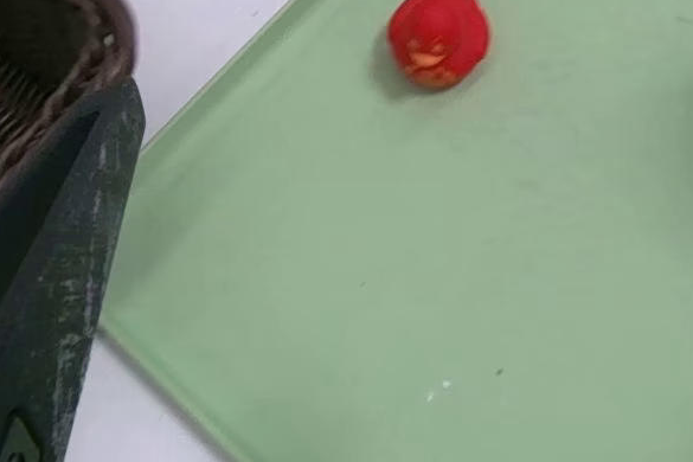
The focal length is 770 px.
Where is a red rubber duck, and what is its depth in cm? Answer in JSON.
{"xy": [438, 25], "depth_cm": 32.0}
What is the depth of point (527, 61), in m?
0.353
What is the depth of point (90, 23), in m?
0.269
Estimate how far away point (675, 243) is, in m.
0.307
